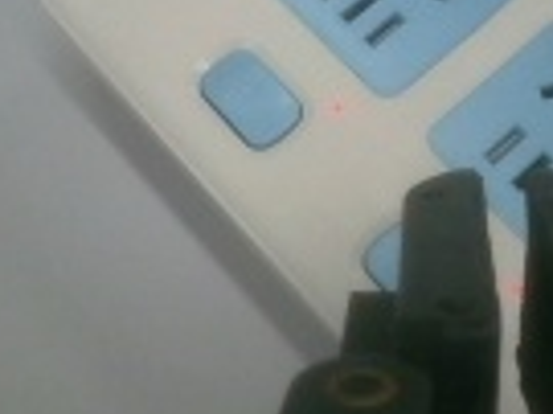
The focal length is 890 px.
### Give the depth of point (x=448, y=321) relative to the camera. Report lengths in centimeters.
7.6 cm

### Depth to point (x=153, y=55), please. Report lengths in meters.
0.158 m

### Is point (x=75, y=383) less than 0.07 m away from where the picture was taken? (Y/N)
N

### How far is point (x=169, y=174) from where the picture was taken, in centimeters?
18.2 cm

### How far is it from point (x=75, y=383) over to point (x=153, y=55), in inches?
2.5 in

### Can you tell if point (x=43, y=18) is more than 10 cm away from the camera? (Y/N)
Y

